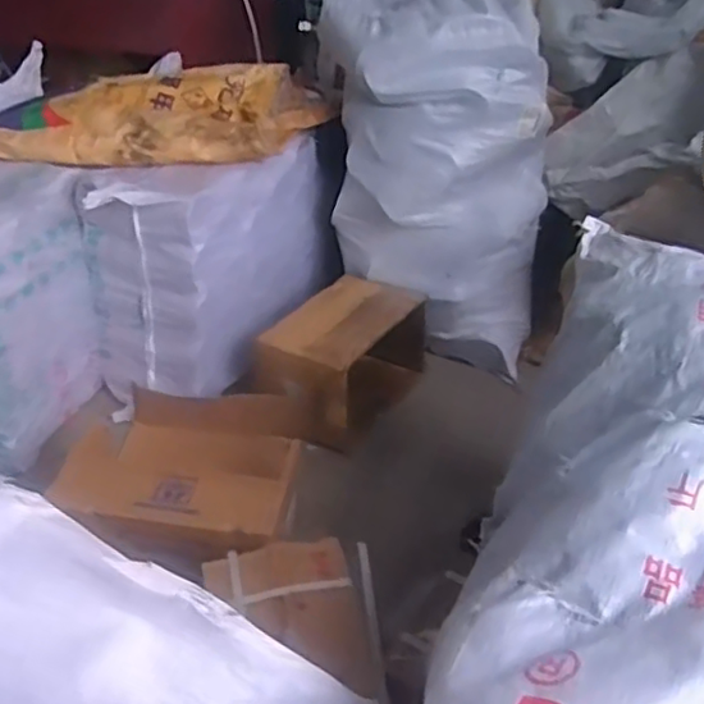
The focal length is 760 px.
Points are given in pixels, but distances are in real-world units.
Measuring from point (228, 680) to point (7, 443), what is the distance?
84.1cm

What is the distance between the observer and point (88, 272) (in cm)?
147.9

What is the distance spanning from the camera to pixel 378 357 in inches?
58.91

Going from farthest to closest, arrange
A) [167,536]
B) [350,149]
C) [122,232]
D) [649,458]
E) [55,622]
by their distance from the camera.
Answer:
1. [350,149]
2. [122,232]
3. [167,536]
4. [649,458]
5. [55,622]

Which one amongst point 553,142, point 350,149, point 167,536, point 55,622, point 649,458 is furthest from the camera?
point 553,142

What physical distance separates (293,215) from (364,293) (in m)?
0.23

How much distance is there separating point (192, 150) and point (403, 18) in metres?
0.46

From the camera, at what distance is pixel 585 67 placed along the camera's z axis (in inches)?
68.60

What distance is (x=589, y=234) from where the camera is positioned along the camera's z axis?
112.7 cm

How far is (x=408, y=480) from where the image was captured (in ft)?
5.56

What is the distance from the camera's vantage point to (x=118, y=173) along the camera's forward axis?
1.45 m

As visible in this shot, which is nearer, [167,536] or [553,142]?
[167,536]

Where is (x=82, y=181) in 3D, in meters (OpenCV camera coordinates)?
(-0.510, -0.324, 1.396)

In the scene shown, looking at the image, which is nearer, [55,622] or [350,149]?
[55,622]

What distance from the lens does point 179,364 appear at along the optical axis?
4.839ft

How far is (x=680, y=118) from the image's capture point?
67.46 inches

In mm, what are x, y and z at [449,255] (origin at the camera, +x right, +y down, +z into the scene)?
(204, -203, 1590)

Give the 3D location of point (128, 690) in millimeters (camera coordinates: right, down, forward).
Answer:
(-202, 306, 684)

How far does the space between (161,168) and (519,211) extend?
75.3cm

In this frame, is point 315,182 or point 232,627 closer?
point 232,627

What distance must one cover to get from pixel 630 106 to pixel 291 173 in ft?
2.54

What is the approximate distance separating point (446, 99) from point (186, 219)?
52.7 cm

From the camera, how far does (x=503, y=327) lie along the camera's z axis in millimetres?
1711
